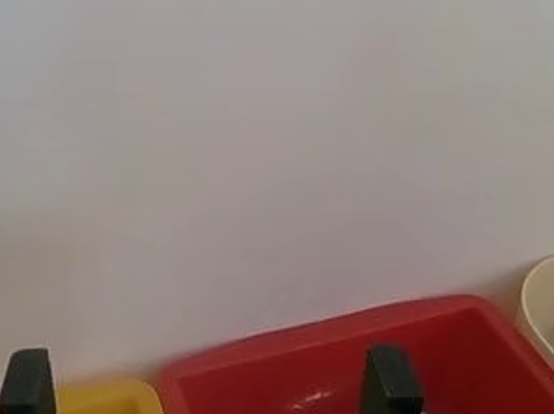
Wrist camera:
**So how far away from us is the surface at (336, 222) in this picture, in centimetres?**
33.8 centimetres.

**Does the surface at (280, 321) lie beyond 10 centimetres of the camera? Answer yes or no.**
Yes.

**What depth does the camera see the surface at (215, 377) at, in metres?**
0.346 metres.

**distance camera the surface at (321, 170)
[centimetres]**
31.9 centimetres.

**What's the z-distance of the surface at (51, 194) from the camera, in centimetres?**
27.8 centimetres.

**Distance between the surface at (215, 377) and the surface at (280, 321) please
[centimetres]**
4.3 centimetres.

